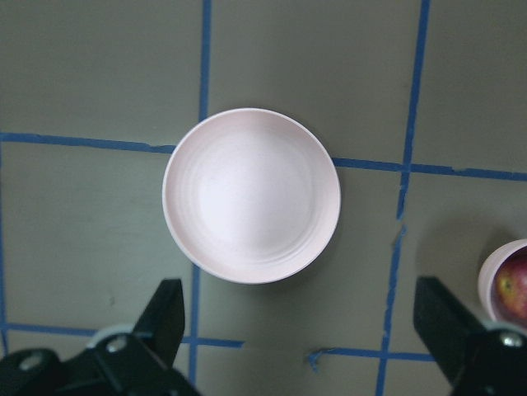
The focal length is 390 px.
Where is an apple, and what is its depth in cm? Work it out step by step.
Location: (511, 276)
Opposite edges: (510, 258), (510, 313)
Size in the image = 313 - 258 = 55 px
Actual size: about 6.1 cm
Distance = focal length * actual size / size in the image = 390 * 6.1 / 55 = 43.3 cm
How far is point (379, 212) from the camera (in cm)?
46.4
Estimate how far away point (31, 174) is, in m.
0.46
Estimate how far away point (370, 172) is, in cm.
45.7
